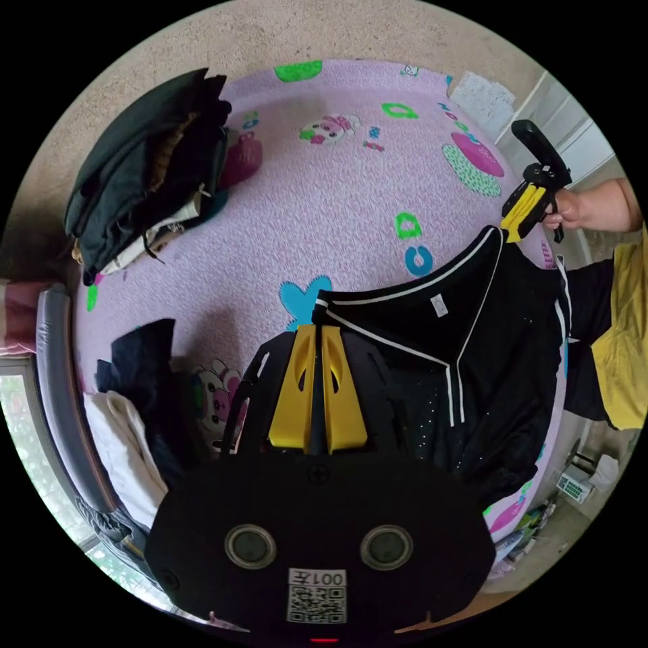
Please tell me the depth of pixel (234, 340) as seen from the camera. -> 25.2 cm.
I want to know how far pixel (417, 225) is from the camera. -> 23.6 cm.
Is pixel (447, 200) further away from the camera than pixel (191, 185)? Answer yes or no. -> Yes.
Guess how far pixel (415, 260) is from the lens. -> 23.6 cm.
How far off is pixel (417, 175) from whoever took this picture? -> 23.5 cm.
How much distance separates the camera from pixel (299, 190)? -> 24.8 cm.
How far is pixel (447, 200) located from pixel (299, 190)? -> 24.1 cm.
